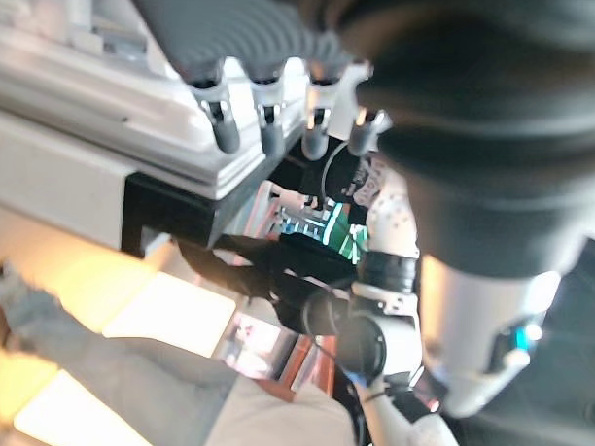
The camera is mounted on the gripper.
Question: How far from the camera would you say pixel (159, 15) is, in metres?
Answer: 0.071 m

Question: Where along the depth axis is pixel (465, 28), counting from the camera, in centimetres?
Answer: 4.6 cm

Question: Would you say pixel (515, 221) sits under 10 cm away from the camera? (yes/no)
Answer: Yes

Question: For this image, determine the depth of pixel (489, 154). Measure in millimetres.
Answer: 56 mm

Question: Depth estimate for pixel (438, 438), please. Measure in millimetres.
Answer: 289 mm

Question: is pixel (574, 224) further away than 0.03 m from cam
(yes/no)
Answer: Yes

